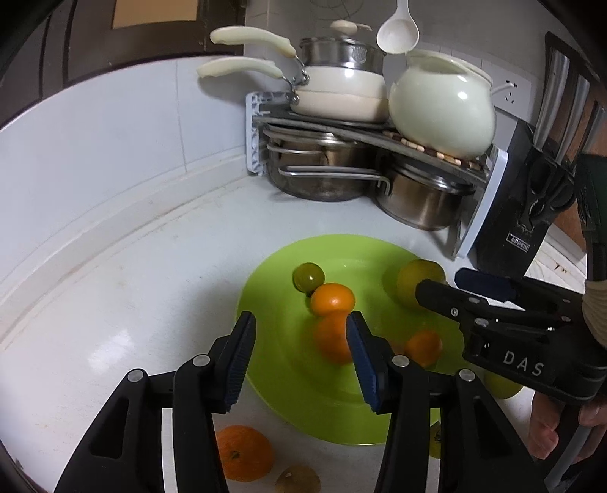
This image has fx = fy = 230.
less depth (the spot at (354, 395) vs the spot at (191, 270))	the spot at (354, 395)
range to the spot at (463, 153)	21.4cm
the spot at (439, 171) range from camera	27.3cm
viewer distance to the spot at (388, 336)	19.2cm
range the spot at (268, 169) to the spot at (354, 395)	38.2cm
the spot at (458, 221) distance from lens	34.7cm
